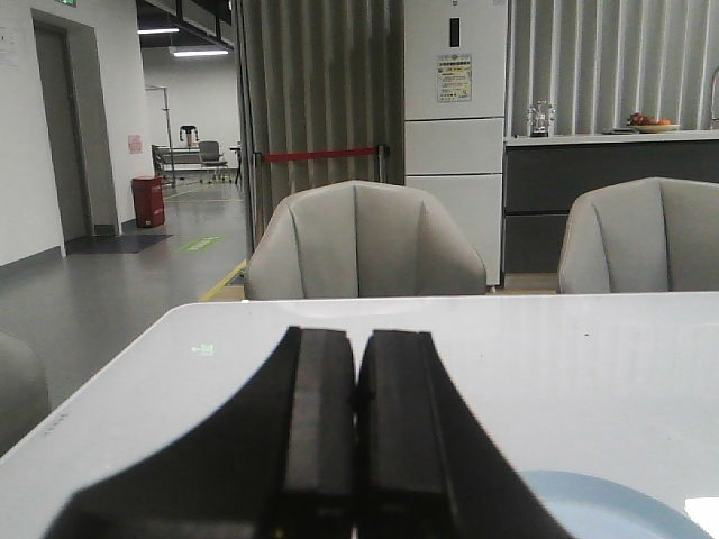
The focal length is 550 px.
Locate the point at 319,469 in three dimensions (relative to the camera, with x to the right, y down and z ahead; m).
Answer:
(-0.005, 0.030, 0.075)

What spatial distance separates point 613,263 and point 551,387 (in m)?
0.56

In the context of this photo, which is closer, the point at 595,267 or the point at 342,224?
the point at 595,267

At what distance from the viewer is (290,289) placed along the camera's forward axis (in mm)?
1109

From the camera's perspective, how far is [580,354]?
2.202 ft

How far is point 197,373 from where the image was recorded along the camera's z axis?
0.66 meters

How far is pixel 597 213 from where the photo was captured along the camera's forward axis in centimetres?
107.0

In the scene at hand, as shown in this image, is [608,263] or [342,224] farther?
[342,224]

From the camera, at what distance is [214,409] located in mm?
570

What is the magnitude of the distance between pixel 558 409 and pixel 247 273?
2.175ft

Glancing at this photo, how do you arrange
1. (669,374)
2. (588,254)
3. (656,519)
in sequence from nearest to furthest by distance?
(656,519) → (669,374) → (588,254)

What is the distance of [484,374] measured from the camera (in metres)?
0.63

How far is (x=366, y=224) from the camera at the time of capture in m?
1.20

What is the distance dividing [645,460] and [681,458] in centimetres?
3.1

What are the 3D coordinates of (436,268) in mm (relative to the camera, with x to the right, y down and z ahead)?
(156, 50, 1131)

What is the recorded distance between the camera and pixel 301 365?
9.9cm

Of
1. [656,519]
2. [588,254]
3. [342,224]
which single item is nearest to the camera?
[656,519]

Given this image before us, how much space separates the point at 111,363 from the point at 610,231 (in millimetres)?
892

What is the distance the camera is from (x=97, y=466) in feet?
1.57

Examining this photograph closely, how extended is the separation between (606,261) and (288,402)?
1.08 metres

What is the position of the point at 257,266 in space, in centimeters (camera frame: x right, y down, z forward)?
(-19.7, 4.3, 105.7)

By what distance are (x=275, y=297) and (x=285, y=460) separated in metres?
1.00

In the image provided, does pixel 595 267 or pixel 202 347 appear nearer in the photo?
pixel 202 347
